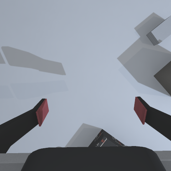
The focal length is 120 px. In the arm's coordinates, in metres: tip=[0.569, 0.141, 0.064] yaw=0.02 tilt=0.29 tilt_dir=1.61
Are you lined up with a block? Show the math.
Block: at (163, 30)
Where the gripper would land: (90, 93)
Gap right in the picture: about 0.109 m
Gap up in the picture: about 0.094 m
Picture right, in the arm's axes = (cos(yaw), sin(yaw)) = (cos(0.02), sin(0.02)) = (1.000, 0.020)
Picture up, in the arm's axes = (-sin(yaw), cos(yaw)) = (-0.020, 1.000)
Move = gap right * picture right + gap up * picture up = 0.109 * (1.000, 0.020) + 0.094 * (-0.020, 1.000) = (0.107, 0.096) m
Goal = tip + move = (0.569, 0.141) + (0.107, 0.096) = (0.676, 0.237) m
Length of the move = sqrt(0.107^2 + 0.096^2) = 0.144 m
Lined up (within 0.02 m)? 0.144 >= 0.02, so no
